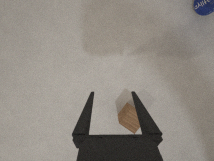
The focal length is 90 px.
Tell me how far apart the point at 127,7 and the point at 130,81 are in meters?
0.184

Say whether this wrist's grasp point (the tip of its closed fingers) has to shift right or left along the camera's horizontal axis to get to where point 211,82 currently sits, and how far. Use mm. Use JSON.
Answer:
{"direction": "right", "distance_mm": 262}

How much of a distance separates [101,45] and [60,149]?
1.041 ft

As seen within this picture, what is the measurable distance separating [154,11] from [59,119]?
38.0cm

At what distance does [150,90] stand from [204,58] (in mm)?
156

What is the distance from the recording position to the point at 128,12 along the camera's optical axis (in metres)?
0.230

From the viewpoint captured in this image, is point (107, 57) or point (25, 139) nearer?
point (107, 57)

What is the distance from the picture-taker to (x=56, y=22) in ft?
0.780

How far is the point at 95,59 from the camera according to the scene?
0.799 feet

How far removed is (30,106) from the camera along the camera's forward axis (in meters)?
0.262

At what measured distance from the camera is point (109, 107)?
0.255 meters

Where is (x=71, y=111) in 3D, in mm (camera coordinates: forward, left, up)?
(259, 100, -88)

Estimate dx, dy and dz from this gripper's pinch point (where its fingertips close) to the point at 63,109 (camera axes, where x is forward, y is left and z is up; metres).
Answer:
(0.094, 0.134, -0.060)

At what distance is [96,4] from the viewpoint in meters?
0.231

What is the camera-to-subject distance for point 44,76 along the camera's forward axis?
0.252 m

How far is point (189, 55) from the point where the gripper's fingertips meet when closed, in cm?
22.9

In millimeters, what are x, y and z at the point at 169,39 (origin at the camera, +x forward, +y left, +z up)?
(233, -159, 104)

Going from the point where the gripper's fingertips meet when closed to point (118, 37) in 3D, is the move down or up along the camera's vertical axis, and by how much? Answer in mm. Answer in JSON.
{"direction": "up", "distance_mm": 130}

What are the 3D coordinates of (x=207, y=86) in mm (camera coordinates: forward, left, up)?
(242, -262, -16)

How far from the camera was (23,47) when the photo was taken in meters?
0.246

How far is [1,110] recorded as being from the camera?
0.871ft

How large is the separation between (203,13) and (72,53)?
326 mm

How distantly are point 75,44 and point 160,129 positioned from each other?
0.327 metres

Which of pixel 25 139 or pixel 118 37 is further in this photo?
pixel 25 139

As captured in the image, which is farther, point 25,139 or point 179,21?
point 25,139
